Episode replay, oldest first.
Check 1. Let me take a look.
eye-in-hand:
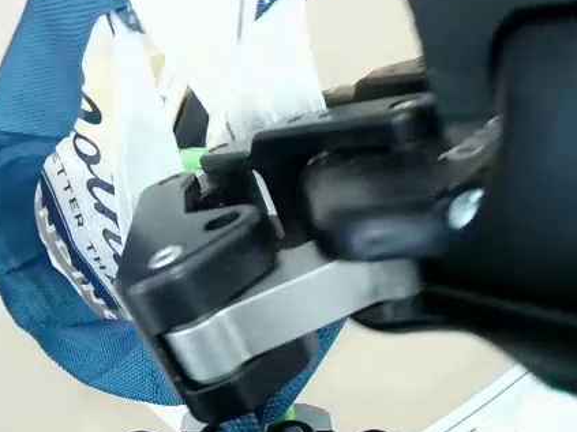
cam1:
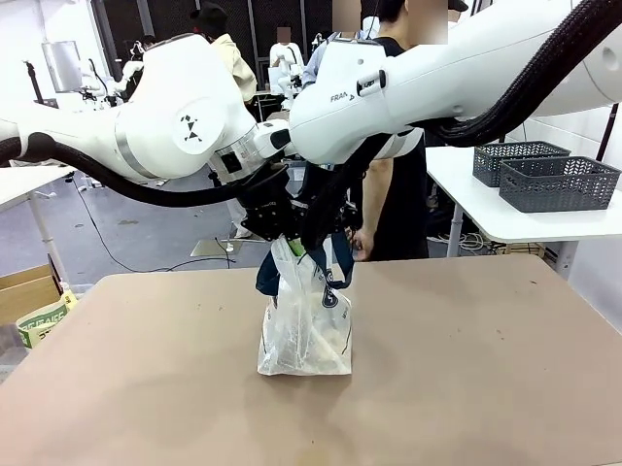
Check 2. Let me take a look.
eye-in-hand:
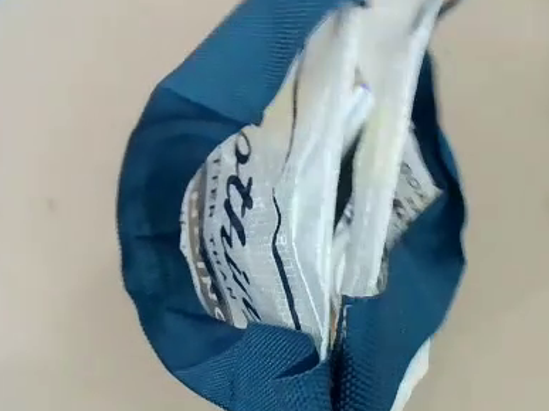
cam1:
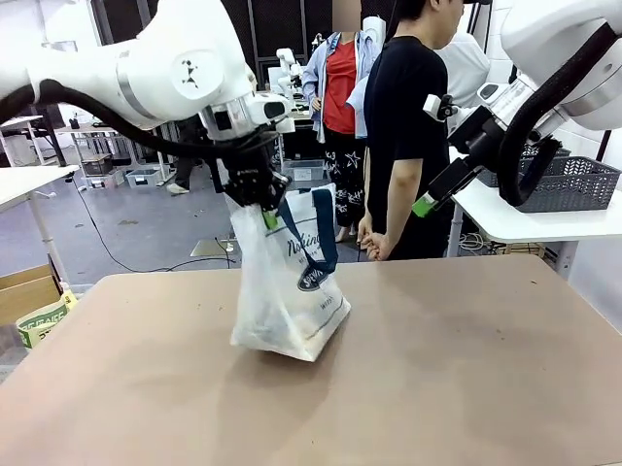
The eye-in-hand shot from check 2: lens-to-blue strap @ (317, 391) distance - 11.0 cm
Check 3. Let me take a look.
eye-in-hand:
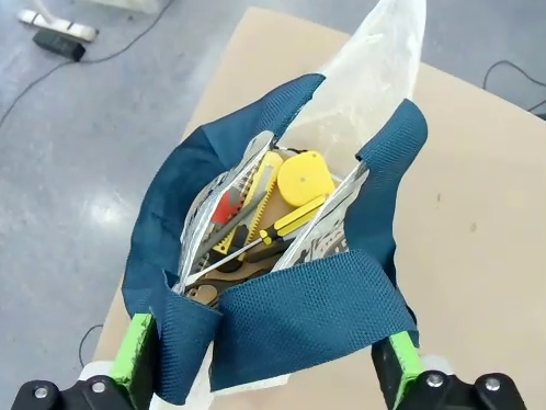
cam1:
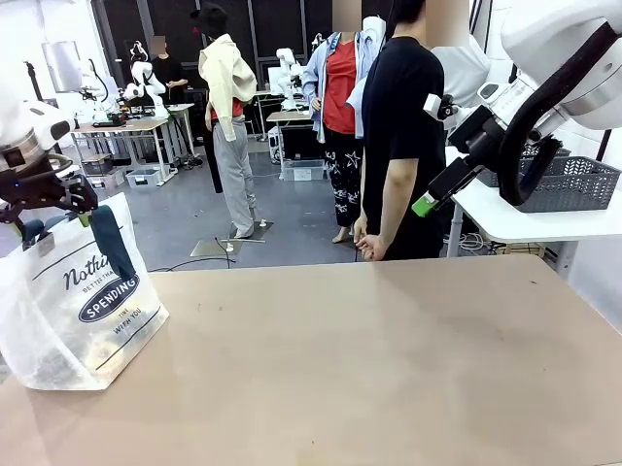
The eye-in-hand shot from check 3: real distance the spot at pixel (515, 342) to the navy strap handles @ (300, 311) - 44.9 cm
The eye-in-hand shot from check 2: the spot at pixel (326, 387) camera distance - 11.2 cm
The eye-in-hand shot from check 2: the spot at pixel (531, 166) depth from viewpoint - 42.0 cm
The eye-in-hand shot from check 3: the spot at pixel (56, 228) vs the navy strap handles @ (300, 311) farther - the spot at pixel (56, 228)
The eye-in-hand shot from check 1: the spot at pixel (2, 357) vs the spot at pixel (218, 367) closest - the spot at pixel (218, 367)
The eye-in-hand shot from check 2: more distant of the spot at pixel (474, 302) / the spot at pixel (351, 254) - the spot at pixel (474, 302)
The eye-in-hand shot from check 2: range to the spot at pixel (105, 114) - 41.0 cm
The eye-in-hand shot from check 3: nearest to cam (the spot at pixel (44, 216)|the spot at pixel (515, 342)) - the spot at pixel (515, 342)
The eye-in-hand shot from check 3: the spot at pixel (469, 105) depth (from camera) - 47.1 cm
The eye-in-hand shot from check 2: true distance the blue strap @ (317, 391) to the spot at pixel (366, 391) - 1.3 cm
